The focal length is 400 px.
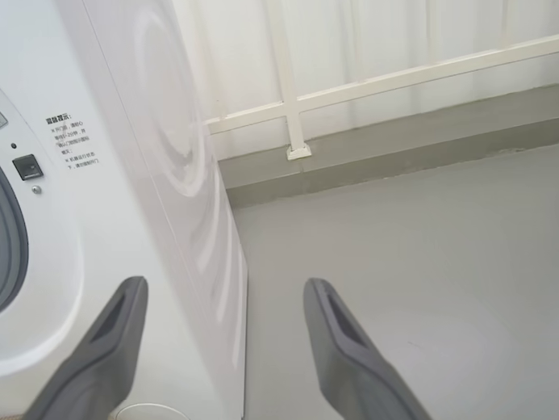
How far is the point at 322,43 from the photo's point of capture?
123.5cm

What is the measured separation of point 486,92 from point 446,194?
504mm

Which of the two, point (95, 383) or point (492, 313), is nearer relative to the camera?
point (95, 383)

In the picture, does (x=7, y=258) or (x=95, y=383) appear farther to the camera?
(x=7, y=258)

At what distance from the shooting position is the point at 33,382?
0.444m

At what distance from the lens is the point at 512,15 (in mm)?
1218

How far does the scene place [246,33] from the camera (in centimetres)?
120.2

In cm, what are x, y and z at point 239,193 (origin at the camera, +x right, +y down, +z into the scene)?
(-12.7, -5.0, 120.7)

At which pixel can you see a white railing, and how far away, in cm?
[425, 64], 127.7 cm

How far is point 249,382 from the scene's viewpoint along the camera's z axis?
2.116 ft

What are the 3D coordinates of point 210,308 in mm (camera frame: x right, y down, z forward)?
(-93, 130, 511)

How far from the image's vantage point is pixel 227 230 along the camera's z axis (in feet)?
2.477

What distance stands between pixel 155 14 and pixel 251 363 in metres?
0.563

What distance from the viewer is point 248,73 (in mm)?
1253

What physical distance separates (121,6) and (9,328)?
39.2cm

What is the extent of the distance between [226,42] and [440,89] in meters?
0.680

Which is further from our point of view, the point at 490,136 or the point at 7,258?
the point at 490,136

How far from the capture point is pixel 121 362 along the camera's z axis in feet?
0.260
